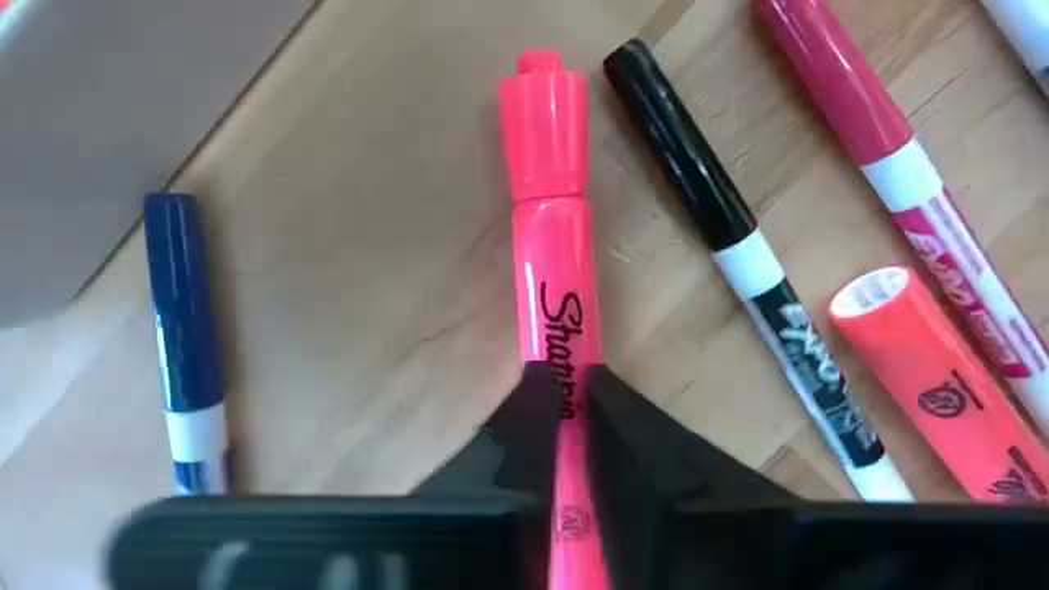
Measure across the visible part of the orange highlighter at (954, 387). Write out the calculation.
Physical size: about 1.8 cm
Endpoints: (912, 421), (982, 365)
Size in the image = sqrt((982 - 912)^2 + (421 - 365)^2) = 90 px
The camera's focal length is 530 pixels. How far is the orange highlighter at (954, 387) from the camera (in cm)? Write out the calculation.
Depth = focal length * physical size / size in the image = 530 * 1.8 / 90 = 10.6 cm
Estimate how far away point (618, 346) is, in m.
0.12
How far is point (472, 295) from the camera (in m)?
0.12
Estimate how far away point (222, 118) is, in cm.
11.1
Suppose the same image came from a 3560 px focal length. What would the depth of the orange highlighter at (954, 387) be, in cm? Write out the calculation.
Depth = focal length * physical size / size in the image = 3560 * 1.8 / 90 = 71.2 cm
